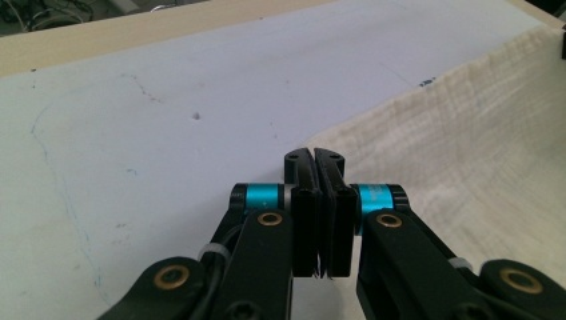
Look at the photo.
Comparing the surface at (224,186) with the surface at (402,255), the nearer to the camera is the surface at (402,255).
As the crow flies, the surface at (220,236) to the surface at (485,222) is 0.203 m.
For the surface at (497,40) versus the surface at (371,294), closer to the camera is the surface at (371,294).
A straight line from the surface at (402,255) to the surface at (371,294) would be 0.018 m long.
